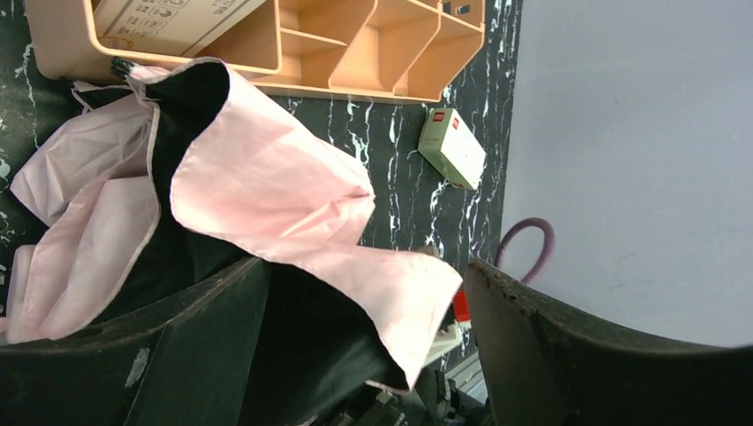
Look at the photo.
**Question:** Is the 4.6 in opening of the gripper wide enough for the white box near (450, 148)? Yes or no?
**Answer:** Yes.

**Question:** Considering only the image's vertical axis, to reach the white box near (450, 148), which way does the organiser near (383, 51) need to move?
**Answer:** Down.

